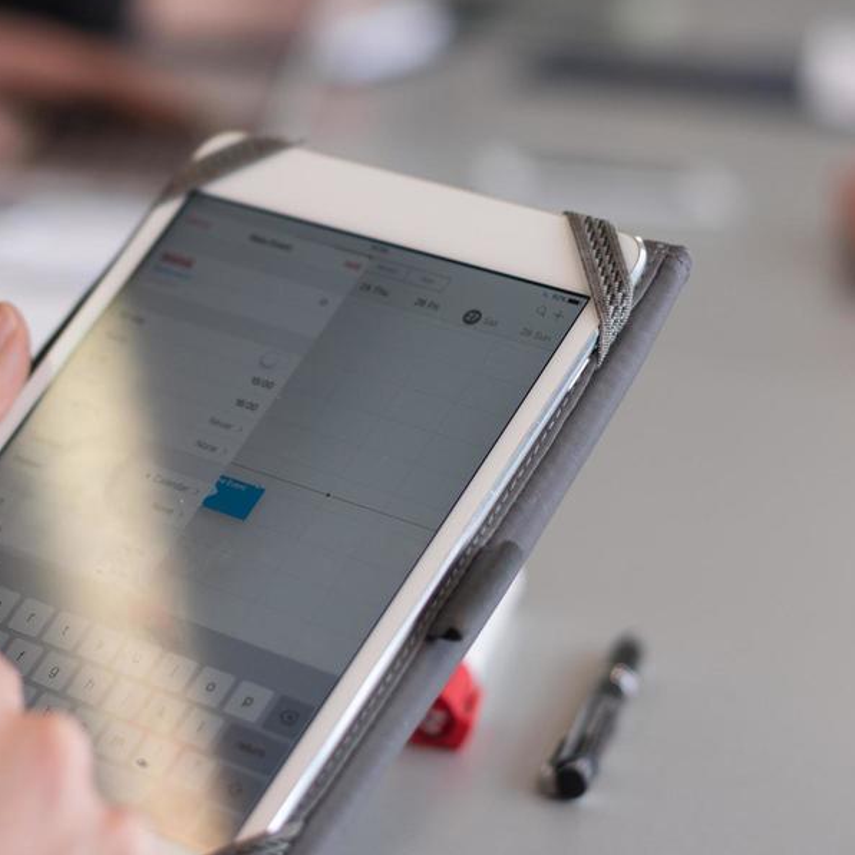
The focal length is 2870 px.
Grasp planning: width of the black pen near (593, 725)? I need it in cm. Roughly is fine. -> In reality, the black pen near (593, 725) is 1 cm wide.
